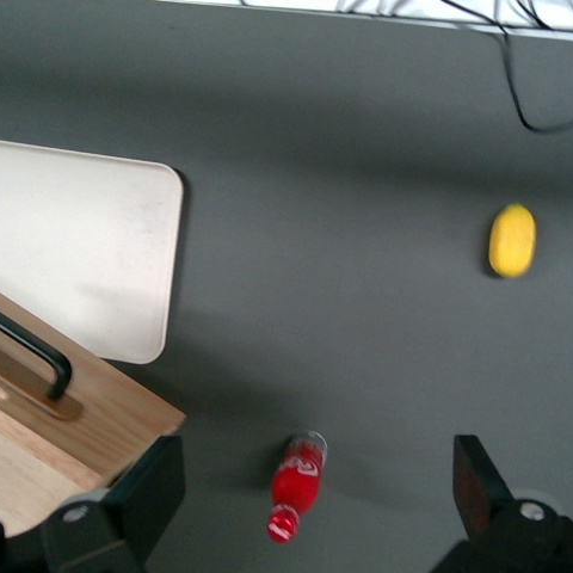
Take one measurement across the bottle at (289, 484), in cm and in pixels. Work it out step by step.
Actual size ≈ 4.9 cm
Edges: (274, 481), (317, 492)
Size in pixels = √((317 − 274)² + (492 − 481)²) = 44 px
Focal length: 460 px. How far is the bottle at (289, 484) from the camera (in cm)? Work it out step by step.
Distance from the camera = focal length × actual size ÷ size in pixels = 460 × 4.9 ÷ 44 = 51.2 cm
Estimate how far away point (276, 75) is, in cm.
59.0
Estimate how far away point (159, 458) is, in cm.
12.4
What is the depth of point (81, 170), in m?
0.611
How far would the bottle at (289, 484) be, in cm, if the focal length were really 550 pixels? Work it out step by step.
Distance from the camera = focal length × actual size ÷ size in pixels = 550 × 4.9 ÷ 44 = 61.2 cm
